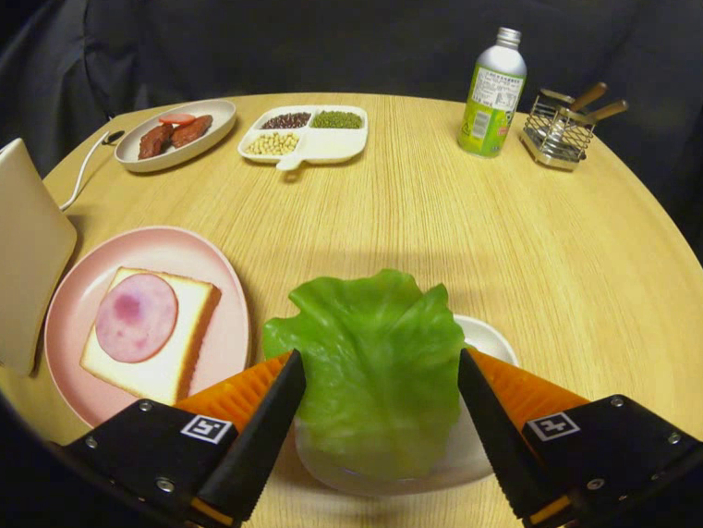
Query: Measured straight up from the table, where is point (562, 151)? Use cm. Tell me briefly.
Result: Point (562, 151) is 3.2 cm above the table.
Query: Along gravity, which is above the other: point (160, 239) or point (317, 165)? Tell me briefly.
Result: Of point (160, 239) and point (317, 165), point (160, 239) is higher.
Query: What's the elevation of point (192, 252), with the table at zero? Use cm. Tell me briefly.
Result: Relative to the table, the height of point (192, 252) is 2.2 cm.
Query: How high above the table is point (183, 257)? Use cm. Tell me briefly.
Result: Point (183, 257) is 1.7 cm above the table.
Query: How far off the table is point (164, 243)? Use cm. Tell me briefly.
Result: Measured up from the table, point (164, 243) is at 2.4 cm.
